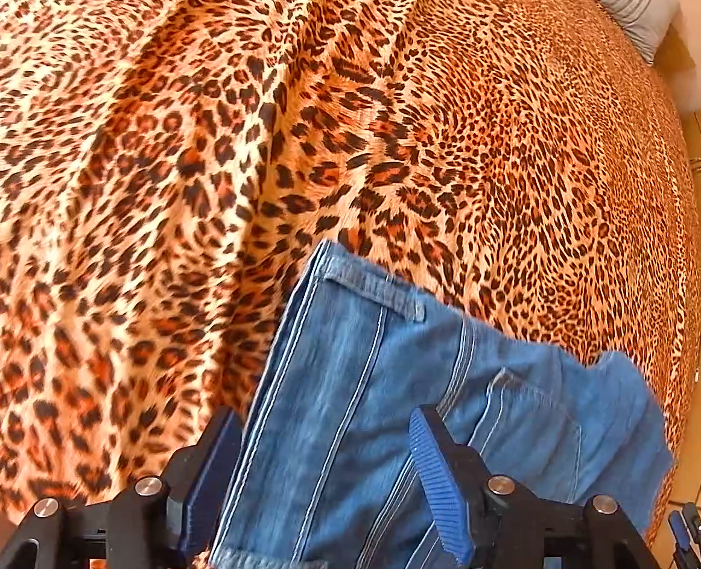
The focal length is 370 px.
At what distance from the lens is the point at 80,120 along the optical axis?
15.6 cm

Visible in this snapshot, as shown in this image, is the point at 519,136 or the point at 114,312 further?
the point at 519,136

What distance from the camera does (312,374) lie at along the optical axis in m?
0.17

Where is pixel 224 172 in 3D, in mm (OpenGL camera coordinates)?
(-66, 61, -185)

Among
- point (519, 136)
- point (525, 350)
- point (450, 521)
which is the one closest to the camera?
point (450, 521)

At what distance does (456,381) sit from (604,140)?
44.9cm

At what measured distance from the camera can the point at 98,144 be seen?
15.7cm

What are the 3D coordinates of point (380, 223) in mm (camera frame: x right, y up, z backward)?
(19, 37, -225)

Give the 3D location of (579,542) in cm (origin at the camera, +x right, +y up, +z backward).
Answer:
(5.2, -5.4, -5.5)

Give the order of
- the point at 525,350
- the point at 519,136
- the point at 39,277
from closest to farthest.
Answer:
the point at 39,277
the point at 525,350
the point at 519,136

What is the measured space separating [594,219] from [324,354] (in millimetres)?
347

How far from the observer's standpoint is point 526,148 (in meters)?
0.31

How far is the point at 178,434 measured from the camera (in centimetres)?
16.1

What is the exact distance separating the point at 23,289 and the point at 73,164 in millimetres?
73

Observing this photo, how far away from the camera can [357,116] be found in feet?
0.75

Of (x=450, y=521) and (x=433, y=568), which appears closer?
(x=450, y=521)

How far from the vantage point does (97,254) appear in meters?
0.16

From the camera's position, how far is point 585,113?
0.39 meters

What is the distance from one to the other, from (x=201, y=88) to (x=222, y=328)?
14.0 centimetres

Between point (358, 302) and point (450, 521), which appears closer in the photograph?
point (450, 521)

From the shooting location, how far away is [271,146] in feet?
0.63

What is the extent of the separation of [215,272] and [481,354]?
14.9cm

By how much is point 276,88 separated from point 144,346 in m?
0.16
